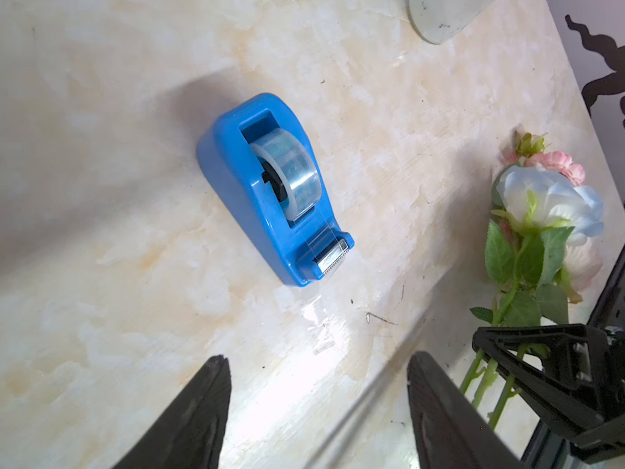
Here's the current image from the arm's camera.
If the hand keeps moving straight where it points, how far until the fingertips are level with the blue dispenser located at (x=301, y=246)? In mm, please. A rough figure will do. 108 mm
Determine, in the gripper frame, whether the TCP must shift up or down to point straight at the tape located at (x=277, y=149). Up
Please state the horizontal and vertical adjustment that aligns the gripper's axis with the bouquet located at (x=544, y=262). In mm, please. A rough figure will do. 200 mm to the right and 79 mm down
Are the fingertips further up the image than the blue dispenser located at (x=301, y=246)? Nope
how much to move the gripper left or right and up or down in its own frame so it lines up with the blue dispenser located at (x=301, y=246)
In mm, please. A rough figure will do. 10 mm to the left and 30 mm down
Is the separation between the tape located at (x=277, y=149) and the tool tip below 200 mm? Yep
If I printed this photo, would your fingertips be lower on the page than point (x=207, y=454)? Nope
